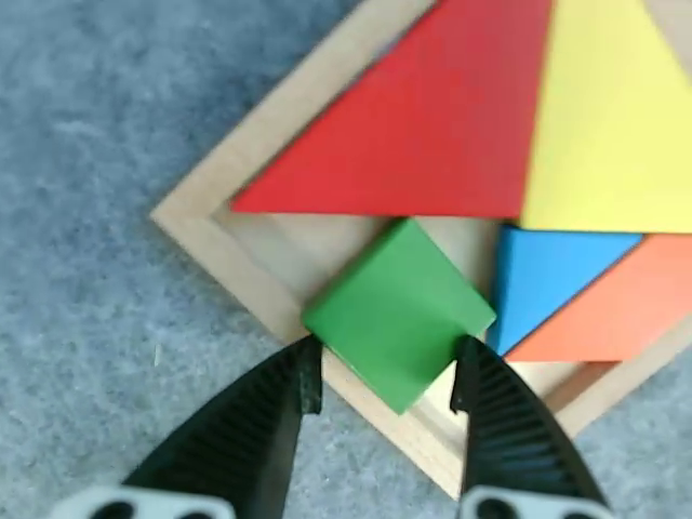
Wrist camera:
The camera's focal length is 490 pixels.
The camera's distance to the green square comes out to 4.6 in.
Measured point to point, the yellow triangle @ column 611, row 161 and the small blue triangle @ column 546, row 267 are 1.1 in apart.
